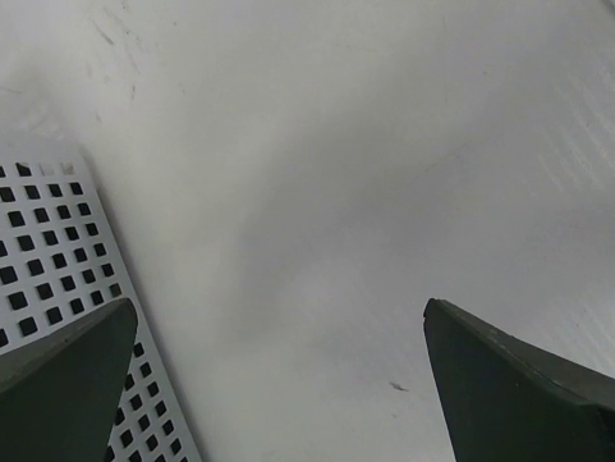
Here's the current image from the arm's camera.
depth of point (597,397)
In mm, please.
Roughly 79 mm.
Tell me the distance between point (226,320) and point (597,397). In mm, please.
Roughly 180 mm.
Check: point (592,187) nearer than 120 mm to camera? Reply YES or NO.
NO.
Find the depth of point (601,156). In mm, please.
Roughly 150 mm.
